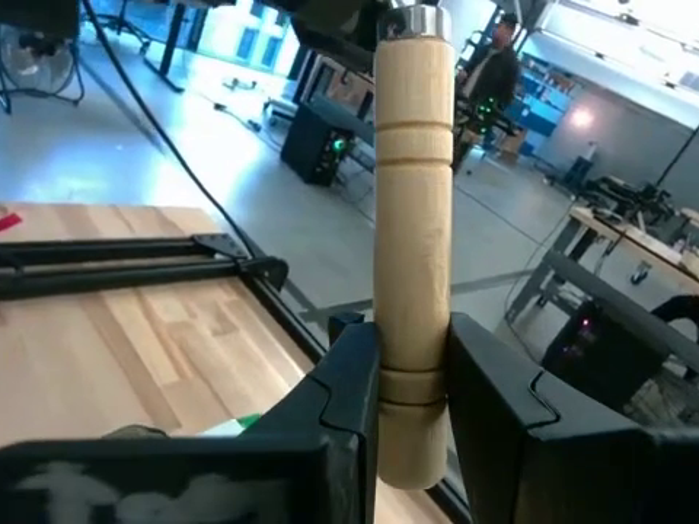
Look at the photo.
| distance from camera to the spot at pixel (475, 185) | 521 cm |
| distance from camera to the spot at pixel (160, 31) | 438 cm |
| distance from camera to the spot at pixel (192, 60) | 483 cm |
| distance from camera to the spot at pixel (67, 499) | 4 cm |
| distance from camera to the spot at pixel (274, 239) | 260 cm |
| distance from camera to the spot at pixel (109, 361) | 47 cm |
